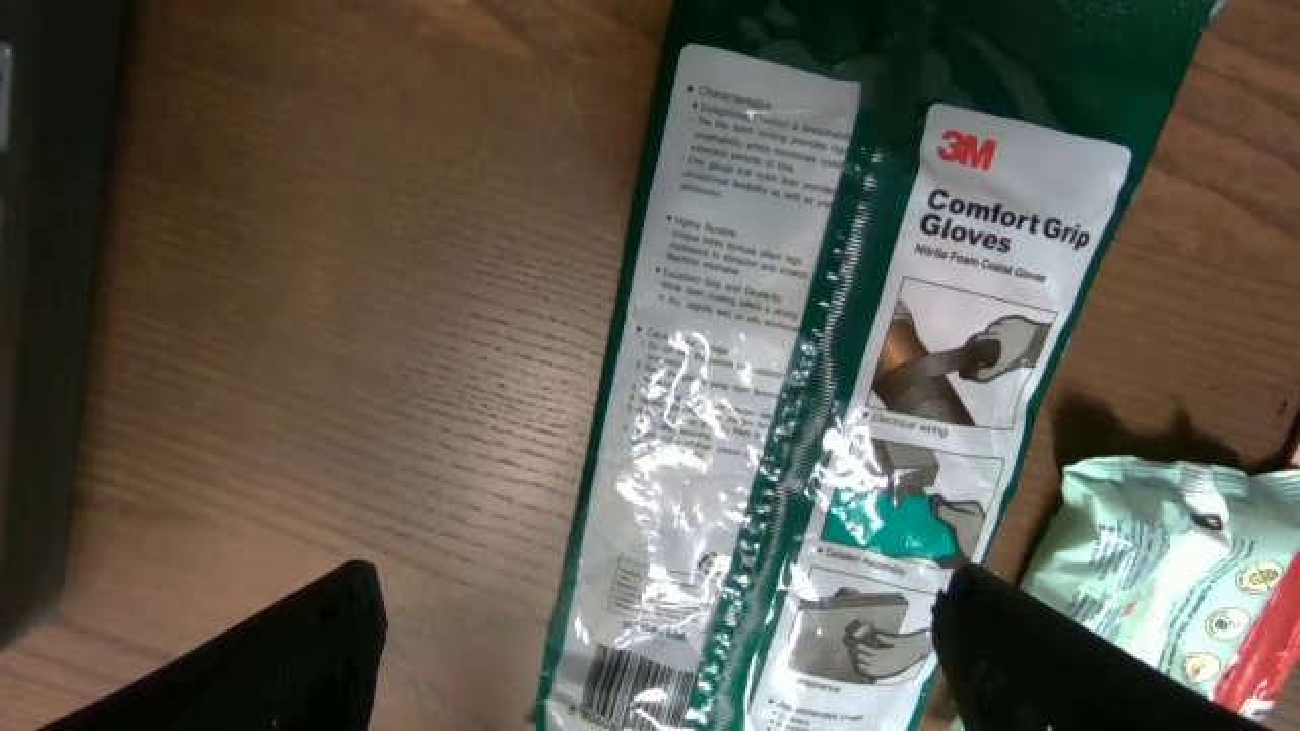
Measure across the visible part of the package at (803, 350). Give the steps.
Actual size ≈ 12.9 cm
Edges: (614, 314), (1039, 396)
Size in pixels = √((1039 − 614)² + (396 − 314)²) = 433 px
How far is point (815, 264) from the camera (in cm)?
18.5
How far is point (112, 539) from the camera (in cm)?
24.0
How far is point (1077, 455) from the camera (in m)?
0.215
